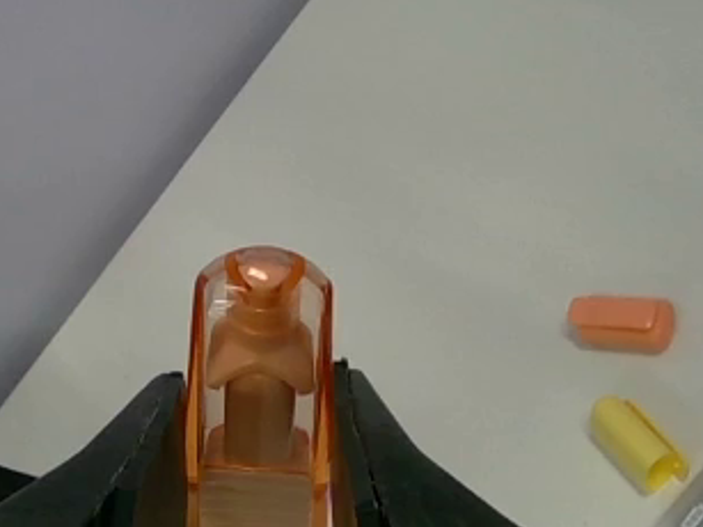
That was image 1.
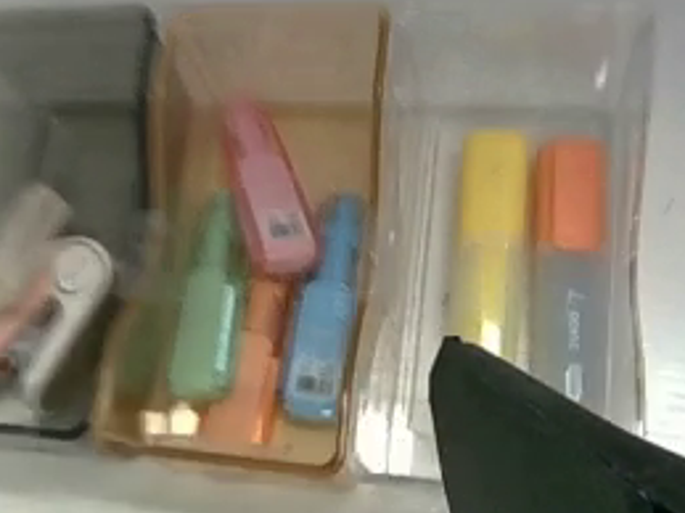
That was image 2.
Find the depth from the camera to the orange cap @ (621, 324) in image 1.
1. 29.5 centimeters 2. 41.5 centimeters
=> 2
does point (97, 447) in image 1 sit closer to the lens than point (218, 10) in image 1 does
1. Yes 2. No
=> 1
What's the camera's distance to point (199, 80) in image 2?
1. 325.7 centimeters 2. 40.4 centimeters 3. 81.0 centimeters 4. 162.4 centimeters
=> 2
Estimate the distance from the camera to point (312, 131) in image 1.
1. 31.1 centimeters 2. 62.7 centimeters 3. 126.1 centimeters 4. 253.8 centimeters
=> 2
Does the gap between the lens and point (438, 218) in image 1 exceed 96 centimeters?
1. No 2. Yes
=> 1
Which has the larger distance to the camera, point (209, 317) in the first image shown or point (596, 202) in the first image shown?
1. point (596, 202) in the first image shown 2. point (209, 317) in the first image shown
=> 1
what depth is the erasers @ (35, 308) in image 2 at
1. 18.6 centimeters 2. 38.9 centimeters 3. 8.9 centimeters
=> 2
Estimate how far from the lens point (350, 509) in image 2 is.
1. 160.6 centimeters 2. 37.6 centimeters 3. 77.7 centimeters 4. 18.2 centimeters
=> 2
